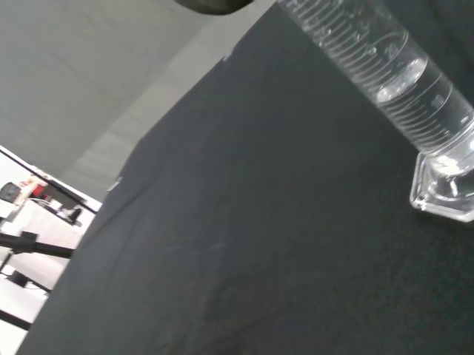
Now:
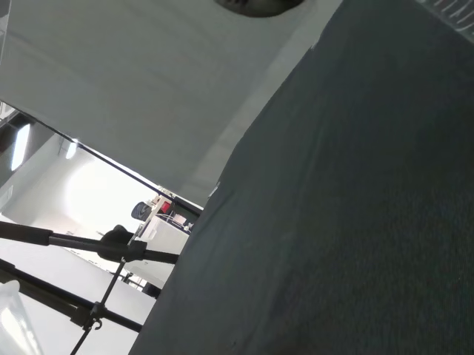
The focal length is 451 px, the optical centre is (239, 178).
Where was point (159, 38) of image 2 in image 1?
[55, 14]
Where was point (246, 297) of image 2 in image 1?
[174, 301]
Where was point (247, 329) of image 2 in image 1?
[179, 332]
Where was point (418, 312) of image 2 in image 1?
[350, 326]
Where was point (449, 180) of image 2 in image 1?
[371, 221]
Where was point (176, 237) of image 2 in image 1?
[53, 225]
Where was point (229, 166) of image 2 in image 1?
[133, 162]
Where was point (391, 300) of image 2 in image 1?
[325, 314]
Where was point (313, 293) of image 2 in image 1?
[250, 303]
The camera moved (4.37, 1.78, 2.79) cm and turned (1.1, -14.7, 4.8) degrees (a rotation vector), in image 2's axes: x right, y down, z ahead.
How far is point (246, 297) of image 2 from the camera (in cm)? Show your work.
Match in image 1: (174, 301)
Lens distortion: small
Corrected for the turn = (174, 301) rotated by (-1.1, 14.7, -4.8) degrees = (301, 310)
Disparity in x = 301 - 246 = 55 px
Pixels from centre = 301 - 239 = 62 px
Depth = (focal length * move right - pixels from centre * move ahead) / disparity = (451 * 4.37 - 62 * 2.79) / 55 = (1970.87 - 172.98) / 55 = 1797.89 / 55 = 32.7 cm
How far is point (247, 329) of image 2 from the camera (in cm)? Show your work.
Match in image 1: (179, 332)
Lens distortion: small
Corrected for the turn = (179, 332) rotated by (-1.1, 14.7, -4.8) degrees = (309, 342)
Disparity in x = 309 - 247 = 62 px
Pixels from centre = 309 - 239 = 70 px
Depth = (focal length * move right - pixels from centre * move ahead) / disparity = (451 * 4.37 - 70 * 2.79) / 62 = (1970.87 - 195.3) / 62 = 1775.57 / 62 = 28.6 cm
